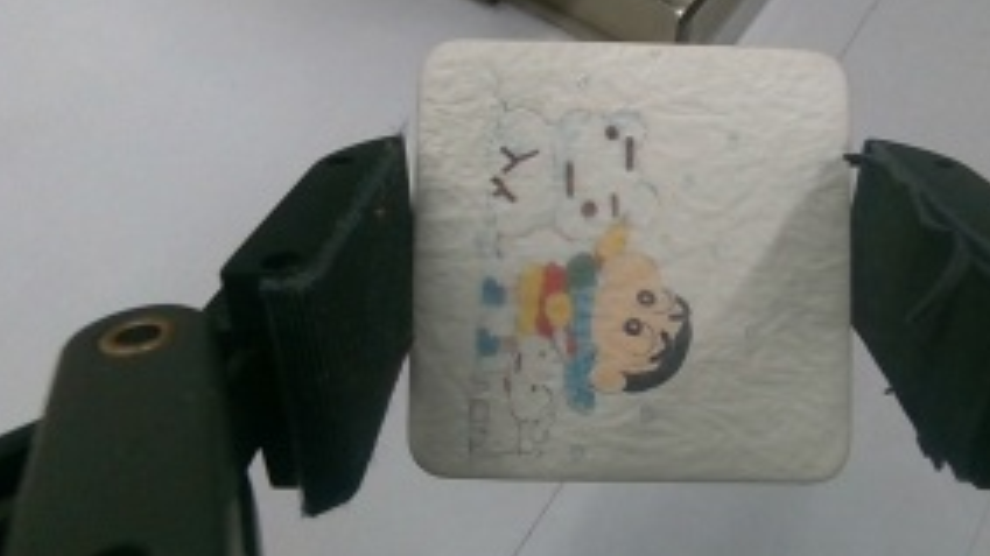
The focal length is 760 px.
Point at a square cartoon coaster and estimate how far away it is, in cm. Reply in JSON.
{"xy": [627, 354], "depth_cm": 10.3}
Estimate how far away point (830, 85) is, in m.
0.109
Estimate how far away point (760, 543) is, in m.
0.185
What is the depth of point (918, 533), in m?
0.185
